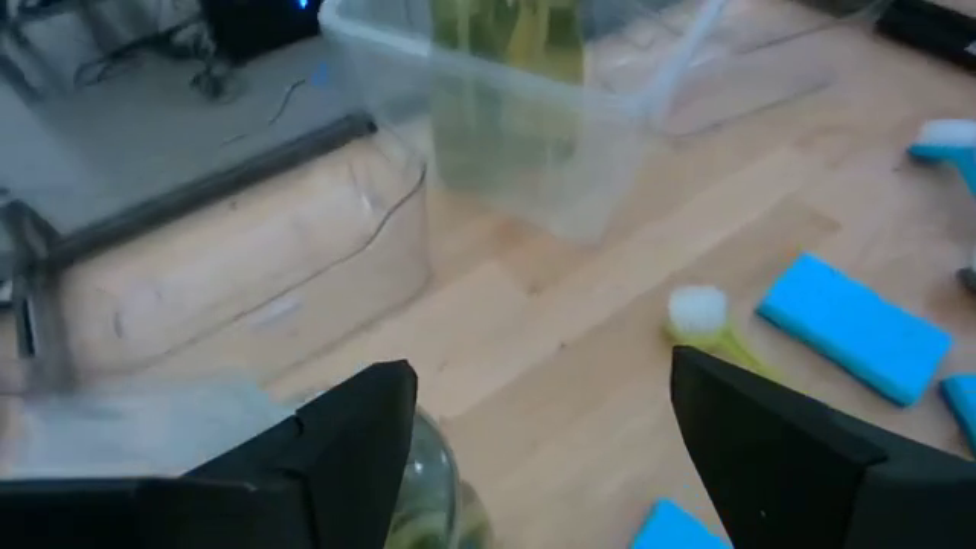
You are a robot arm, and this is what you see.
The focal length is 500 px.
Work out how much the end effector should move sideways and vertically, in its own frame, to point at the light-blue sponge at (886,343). 24.8 cm to the right, 9.4 cm down
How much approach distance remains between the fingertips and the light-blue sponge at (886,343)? approximately 19.1 cm
